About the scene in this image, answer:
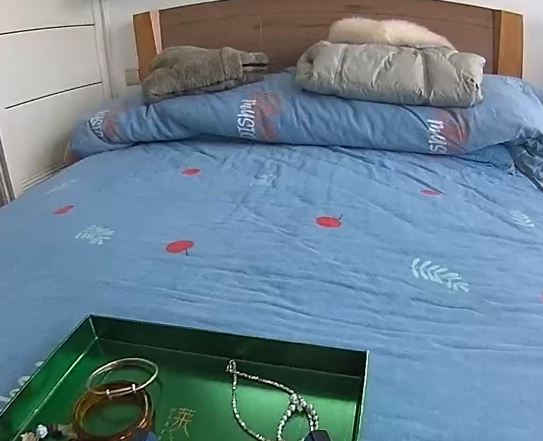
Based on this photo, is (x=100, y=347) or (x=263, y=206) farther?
(x=263, y=206)

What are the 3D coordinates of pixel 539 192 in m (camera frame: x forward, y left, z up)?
(1.020, -0.732, 0.121)

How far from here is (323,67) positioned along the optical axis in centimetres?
117.9

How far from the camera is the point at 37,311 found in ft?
1.642

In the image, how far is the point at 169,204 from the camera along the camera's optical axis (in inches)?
32.79

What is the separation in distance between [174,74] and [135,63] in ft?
2.279

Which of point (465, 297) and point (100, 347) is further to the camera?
point (465, 297)

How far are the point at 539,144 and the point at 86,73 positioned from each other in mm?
1784

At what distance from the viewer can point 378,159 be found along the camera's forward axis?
1.120 m

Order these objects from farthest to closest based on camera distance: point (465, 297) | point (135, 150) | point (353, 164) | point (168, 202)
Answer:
point (135, 150)
point (353, 164)
point (168, 202)
point (465, 297)

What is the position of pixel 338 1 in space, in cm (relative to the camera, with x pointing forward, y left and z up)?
(150.3, -26.9, 86.3)

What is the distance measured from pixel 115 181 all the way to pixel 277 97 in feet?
1.765

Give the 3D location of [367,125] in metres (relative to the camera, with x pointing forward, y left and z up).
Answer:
(1.182, -0.271, 0.278)

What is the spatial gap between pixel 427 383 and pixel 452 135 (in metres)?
0.927

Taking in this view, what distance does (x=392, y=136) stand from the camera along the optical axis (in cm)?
117.2

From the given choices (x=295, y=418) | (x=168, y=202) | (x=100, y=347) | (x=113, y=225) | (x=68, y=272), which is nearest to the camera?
(x=295, y=418)

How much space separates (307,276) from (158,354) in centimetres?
23.4

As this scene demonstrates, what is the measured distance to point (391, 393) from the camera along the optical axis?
1.186ft

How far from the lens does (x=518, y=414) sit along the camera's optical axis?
326mm

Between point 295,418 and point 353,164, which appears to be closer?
point 295,418

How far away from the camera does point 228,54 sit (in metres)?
1.323

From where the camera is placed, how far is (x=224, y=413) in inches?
13.38

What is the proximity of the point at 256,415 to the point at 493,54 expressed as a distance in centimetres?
159.9
